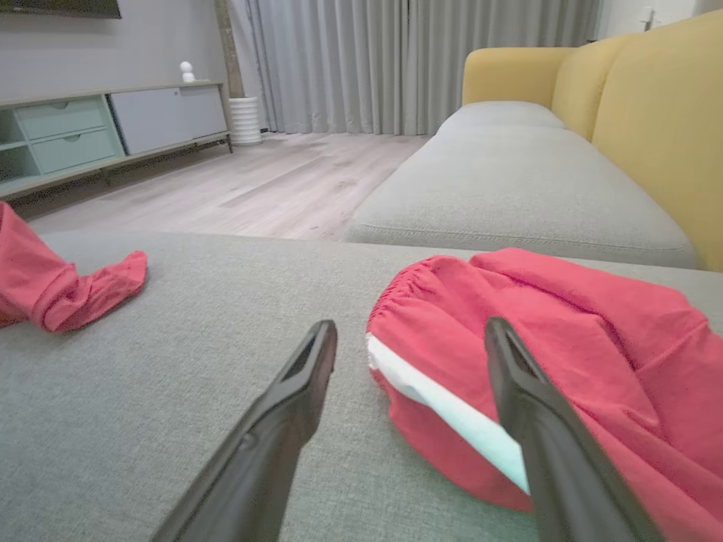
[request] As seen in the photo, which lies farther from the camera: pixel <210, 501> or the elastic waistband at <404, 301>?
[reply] Probably the elastic waistband at <404, 301>.
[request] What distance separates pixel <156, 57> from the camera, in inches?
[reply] Its depth is about 109.1 in.
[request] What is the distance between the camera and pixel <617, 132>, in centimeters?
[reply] About 102.3 cm from the camera.
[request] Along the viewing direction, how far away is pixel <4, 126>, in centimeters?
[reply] 177.8 cm.
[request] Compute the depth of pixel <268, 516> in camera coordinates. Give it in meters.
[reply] Pixel <268, 516> sits about 0.064 m away.
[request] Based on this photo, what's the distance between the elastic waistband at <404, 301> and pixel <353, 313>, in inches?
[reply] They're about 3.6 in apart.
